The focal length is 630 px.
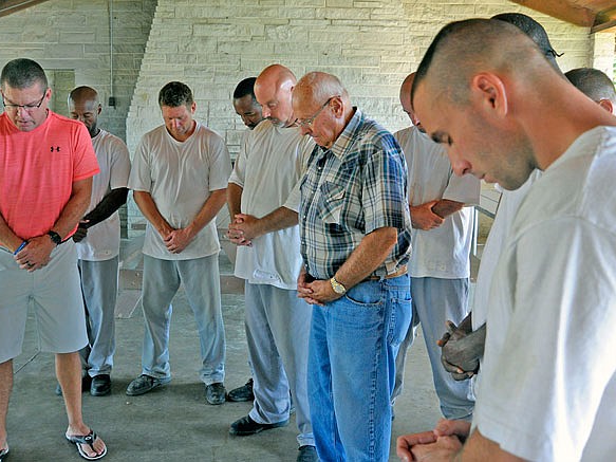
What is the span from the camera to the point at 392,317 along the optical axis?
210cm

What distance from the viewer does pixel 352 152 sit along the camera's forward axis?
209 centimetres

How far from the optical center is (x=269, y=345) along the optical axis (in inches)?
122

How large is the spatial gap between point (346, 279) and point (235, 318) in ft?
9.93

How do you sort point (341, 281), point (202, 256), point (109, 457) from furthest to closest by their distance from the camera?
point (202, 256) > point (109, 457) > point (341, 281)

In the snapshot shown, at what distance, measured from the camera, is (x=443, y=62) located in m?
0.91

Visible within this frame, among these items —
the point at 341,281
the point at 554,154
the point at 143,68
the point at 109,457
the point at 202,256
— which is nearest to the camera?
the point at 554,154

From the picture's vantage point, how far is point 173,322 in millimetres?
4780

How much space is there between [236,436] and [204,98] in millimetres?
5392

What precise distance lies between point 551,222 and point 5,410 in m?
2.66

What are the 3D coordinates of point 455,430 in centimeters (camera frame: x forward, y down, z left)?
(110, 35, -26)

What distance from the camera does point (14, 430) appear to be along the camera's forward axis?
301 centimetres

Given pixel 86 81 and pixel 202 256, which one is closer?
pixel 202 256

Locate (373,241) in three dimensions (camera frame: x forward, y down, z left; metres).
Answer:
(2.00, 0.03, -0.21)

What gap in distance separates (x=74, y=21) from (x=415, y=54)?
473 centimetres

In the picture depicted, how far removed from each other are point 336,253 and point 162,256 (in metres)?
1.55

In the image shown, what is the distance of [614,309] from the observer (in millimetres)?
696

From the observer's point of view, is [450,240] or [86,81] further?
[86,81]

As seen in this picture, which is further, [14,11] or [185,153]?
[14,11]

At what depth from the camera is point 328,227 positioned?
7.00 feet

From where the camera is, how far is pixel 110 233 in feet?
11.5

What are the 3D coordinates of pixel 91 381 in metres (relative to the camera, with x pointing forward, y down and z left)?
(3.52, 0.84, 1.22)

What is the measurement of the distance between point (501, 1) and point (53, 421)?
24.5ft
